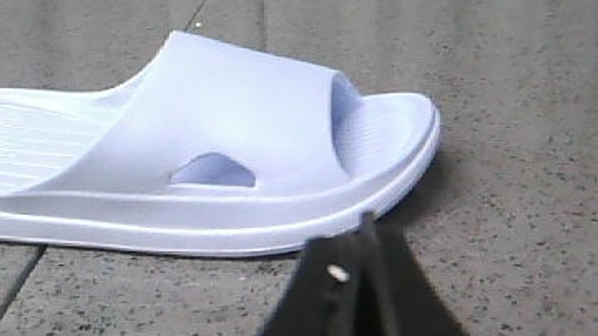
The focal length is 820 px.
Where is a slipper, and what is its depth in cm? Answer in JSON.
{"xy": [165, 150], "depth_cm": 30.0}
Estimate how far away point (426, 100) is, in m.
0.356
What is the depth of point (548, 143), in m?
0.392
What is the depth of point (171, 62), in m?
0.329
